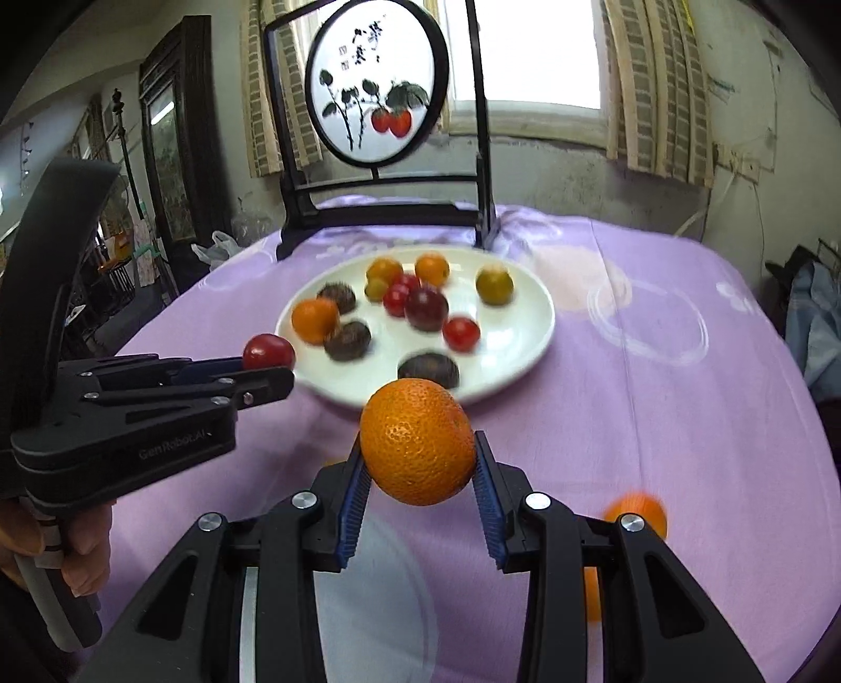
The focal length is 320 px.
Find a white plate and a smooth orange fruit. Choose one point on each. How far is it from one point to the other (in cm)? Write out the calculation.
White plate: pixel (515, 340), depth ≈ 27.7 cm
Smooth orange fruit: pixel (416, 435), depth ≈ 9.4 cm
Gap in the image plane ≈ 9.2 cm
Depth gap = 27.7 - 9.4 = 18.3 cm
Straight-line distance = √(gap in the image plane² + depth gap²) = √(9.2² + 18.3²) = 20.5 cm
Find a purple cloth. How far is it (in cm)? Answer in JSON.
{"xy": [664, 387], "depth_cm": 21.6}
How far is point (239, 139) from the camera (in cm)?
107.6
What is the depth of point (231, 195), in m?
1.296
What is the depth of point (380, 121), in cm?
36.8
